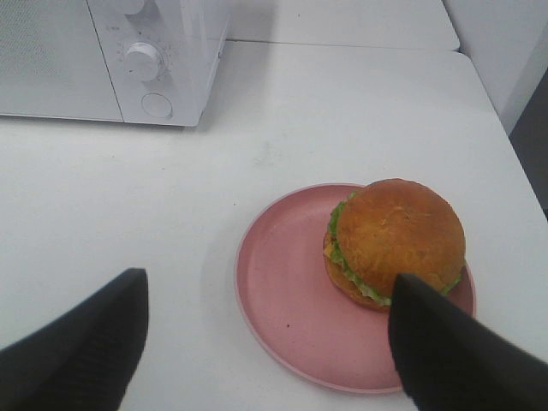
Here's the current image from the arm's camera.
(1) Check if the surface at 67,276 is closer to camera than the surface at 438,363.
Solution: No
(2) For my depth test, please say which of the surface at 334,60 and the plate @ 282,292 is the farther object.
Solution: The surface at 334,60
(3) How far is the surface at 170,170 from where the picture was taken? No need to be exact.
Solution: 49 centimeters
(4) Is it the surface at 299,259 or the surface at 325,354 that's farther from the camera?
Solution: The surface at 299,259
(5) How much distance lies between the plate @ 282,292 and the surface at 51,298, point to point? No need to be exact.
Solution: 21 centimeters
